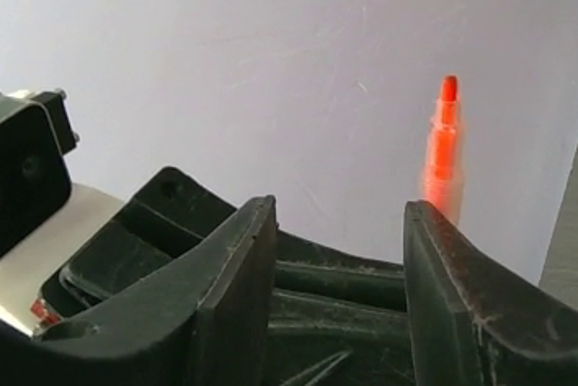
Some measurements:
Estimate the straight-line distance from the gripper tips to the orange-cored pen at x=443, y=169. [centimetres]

I estimate 2.6 centimetres.

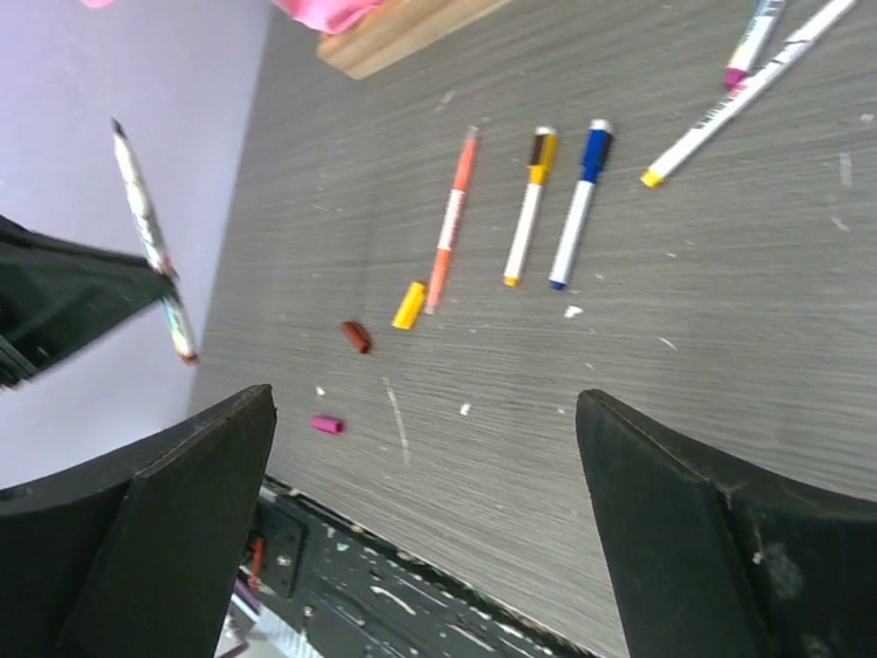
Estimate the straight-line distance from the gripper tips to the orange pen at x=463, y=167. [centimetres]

I estimate 31.9 centimetres.

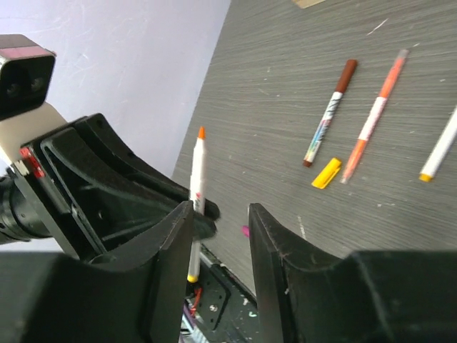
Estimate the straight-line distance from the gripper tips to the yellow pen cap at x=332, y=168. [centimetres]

I estimate 21.9 centimetres.

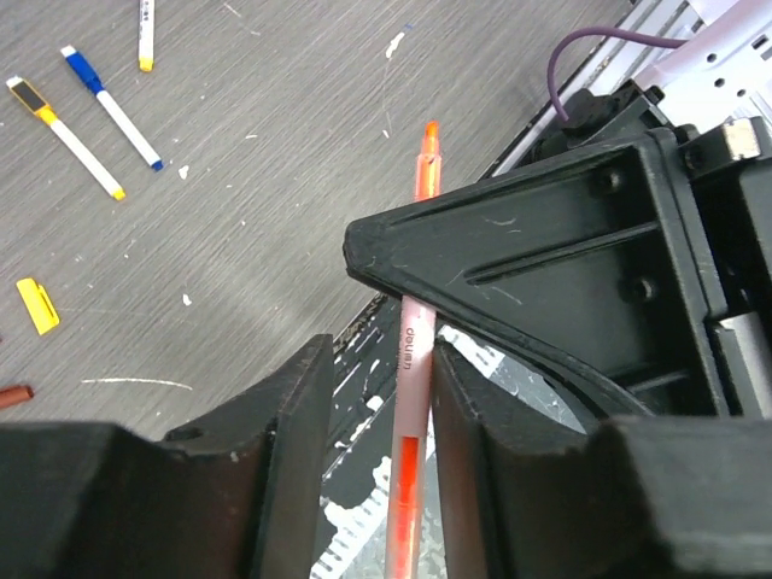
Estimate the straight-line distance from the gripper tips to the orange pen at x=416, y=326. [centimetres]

I estimate 2.2 centimetres.

